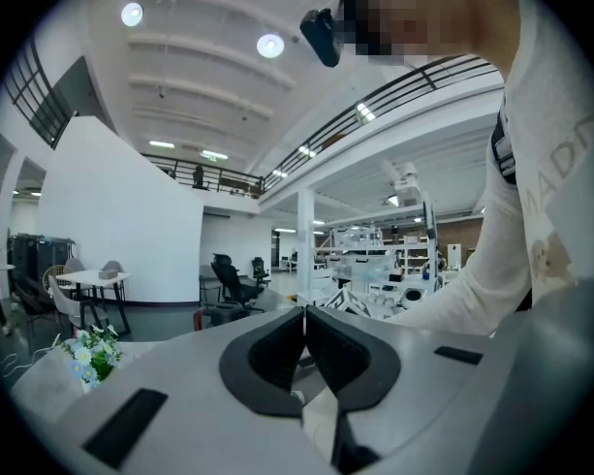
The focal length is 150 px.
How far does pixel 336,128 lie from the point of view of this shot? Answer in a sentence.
From where the picture was taken, pixel 336,128 is about 300.5 cm away.
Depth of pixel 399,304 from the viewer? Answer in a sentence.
The estimated depth of pixel 399,304 from the camera is 157.4 cm.
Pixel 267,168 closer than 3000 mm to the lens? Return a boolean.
False
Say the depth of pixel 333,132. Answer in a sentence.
From where the picture was taken, pixel 333,132 is about 317.0 cm away.
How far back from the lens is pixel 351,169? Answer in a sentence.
Pixel 351,169 has a depth from the camera of 235.2 cm.
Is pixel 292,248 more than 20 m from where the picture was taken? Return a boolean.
False
